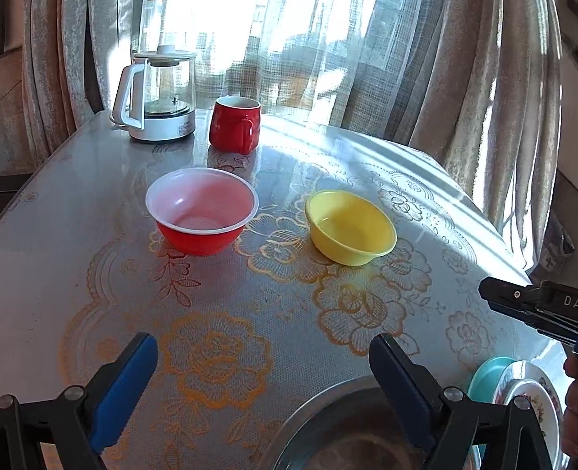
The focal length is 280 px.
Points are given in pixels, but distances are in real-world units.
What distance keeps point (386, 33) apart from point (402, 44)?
0.243 ft

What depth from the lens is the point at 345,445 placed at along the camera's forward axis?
0.169m

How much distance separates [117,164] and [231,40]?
0.653m

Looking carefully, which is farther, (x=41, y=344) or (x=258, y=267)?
(x=258, y=267)

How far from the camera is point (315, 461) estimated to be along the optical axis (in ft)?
0.513

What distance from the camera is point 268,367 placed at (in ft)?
0.690

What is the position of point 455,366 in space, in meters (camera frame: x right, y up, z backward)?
(0.194, -0.143, -0.248)

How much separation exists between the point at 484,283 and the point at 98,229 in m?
0.397

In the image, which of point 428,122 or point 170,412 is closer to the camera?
point 170,412

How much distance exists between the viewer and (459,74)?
71.0 centimetres

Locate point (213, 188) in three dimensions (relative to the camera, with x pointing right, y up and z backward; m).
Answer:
(-0.088, 0.056, -0.315)

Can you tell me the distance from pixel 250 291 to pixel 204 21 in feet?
2.870

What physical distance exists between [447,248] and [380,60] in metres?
0.794

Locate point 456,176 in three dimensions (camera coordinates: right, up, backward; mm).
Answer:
(624, 224, -876)

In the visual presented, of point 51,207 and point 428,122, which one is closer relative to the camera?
point 51,207

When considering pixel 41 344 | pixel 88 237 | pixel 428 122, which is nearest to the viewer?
pixel 41 344

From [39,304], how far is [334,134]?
2.267ft

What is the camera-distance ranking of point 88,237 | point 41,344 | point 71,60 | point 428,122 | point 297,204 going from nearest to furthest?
point 41,344 < point 88,237 < point 297,204 < point 71,60 < point 428,122

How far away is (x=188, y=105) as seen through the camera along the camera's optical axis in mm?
470

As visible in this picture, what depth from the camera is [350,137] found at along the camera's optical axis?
689 mm

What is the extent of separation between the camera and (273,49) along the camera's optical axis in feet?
2.574

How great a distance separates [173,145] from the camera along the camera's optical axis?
17.87 inches

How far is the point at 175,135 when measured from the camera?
1.464 ft
